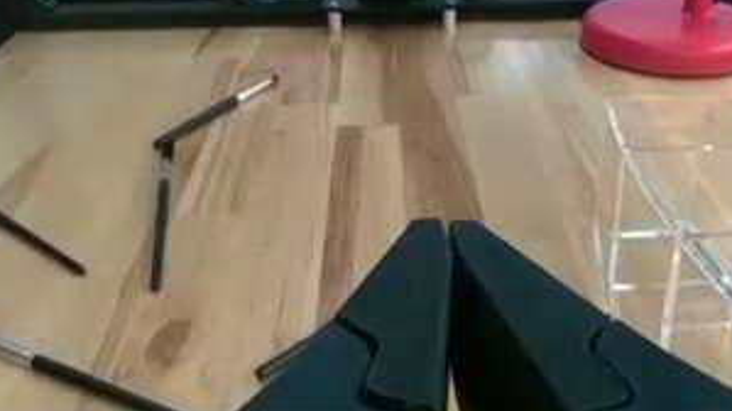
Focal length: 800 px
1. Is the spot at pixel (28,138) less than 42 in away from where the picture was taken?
yes
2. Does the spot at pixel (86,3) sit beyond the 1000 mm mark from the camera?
no
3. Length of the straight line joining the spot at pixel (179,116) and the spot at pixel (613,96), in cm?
around 31.9 cm
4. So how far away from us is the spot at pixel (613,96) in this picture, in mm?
around 583 mm
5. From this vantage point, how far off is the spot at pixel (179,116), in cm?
around 57.3 cm
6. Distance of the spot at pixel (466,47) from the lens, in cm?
around 67.9 cm
